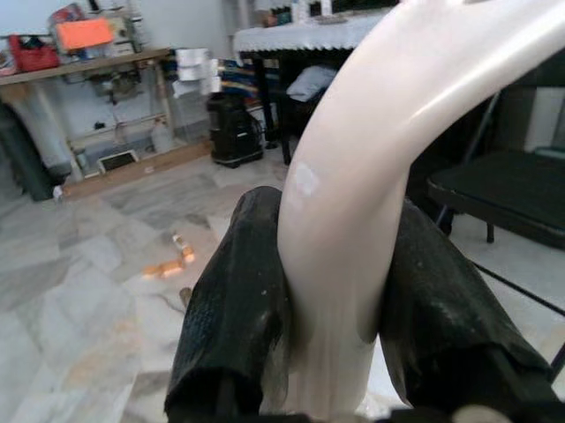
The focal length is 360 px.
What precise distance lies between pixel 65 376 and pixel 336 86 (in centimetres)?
118.6

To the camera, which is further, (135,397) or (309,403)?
(135,397)

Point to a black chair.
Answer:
[503, 189]

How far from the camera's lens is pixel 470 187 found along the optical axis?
32.99 inches

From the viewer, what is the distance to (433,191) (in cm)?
87.8

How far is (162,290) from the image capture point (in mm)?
1224

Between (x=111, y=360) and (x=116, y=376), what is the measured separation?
6.3cm

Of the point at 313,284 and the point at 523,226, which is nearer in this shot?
the point at 313,284

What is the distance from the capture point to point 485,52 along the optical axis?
0.062m

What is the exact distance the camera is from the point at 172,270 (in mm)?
1309

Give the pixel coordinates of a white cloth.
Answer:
(309, 36)

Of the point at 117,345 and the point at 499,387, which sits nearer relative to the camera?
the point at 499,387

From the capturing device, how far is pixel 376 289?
0.065m

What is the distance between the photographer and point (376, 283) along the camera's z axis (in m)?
0.064

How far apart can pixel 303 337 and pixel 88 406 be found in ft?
3.486

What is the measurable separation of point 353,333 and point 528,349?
3.4 cm

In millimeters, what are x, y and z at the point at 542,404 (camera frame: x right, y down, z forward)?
(45, 35, 63)

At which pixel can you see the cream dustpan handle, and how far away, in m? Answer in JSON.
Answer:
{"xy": [371, 159], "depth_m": 0.066}

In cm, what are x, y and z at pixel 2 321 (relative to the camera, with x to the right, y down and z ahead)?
(-94.5, 38.8, 119.8)

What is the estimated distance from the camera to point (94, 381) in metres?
0.946
